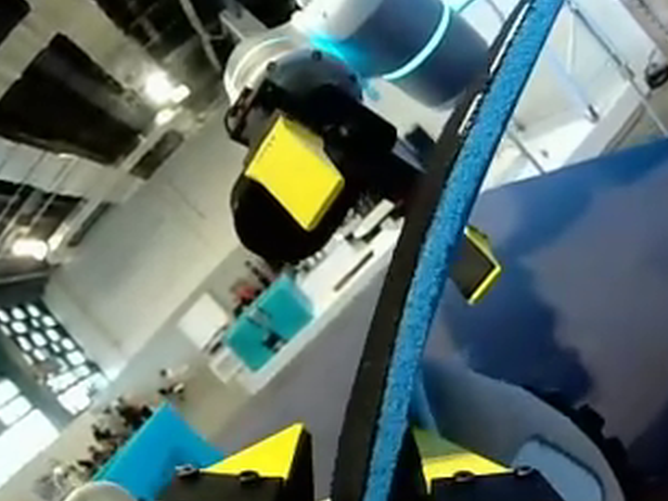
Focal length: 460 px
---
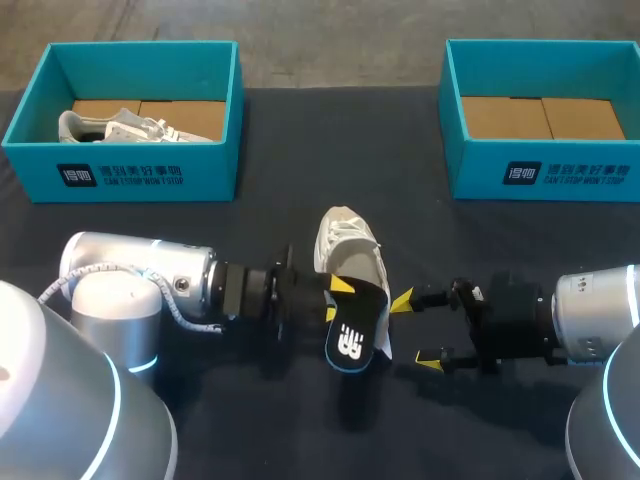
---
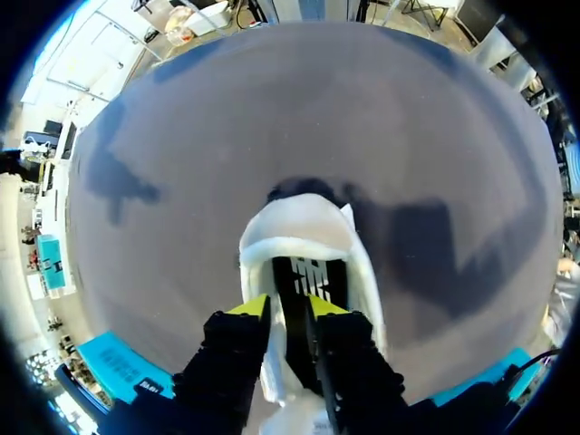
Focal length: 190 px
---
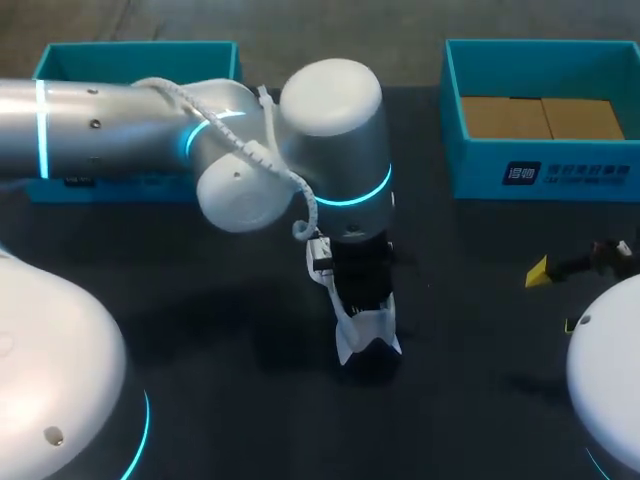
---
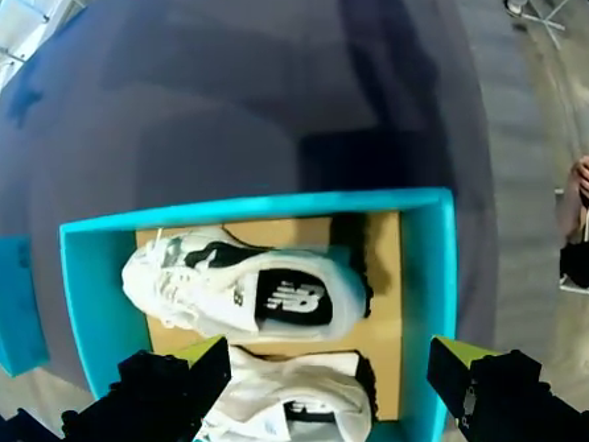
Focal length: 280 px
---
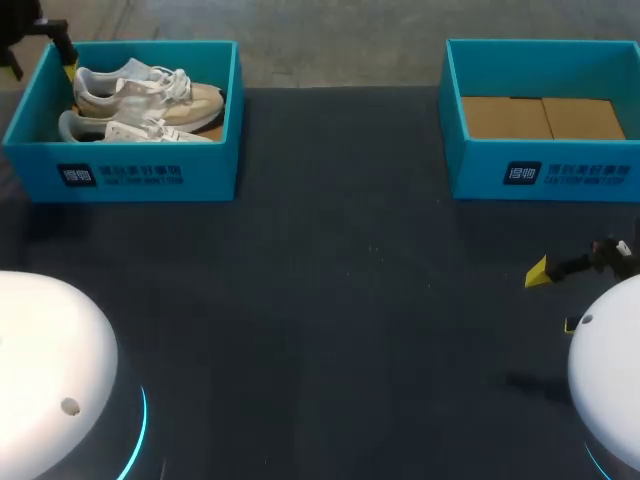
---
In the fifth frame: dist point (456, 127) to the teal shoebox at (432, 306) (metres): 0.2
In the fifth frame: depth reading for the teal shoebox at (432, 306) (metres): 0.2
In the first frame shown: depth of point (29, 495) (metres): 5.4
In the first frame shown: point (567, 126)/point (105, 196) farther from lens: point (105, 196)
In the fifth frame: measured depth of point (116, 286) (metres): 0.3
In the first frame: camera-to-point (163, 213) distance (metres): 6.9
